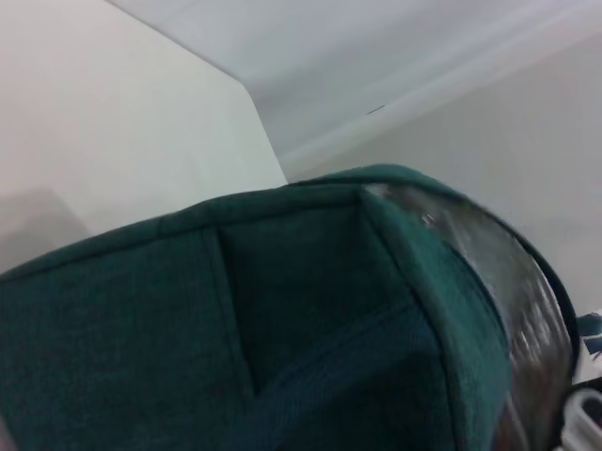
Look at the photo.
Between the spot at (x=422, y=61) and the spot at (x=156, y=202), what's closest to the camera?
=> spot at (x=156, y=202)
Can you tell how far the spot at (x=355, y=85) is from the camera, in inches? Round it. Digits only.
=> 39
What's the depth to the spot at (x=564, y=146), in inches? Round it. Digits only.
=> 56
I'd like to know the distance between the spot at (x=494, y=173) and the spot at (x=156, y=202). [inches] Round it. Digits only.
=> 46
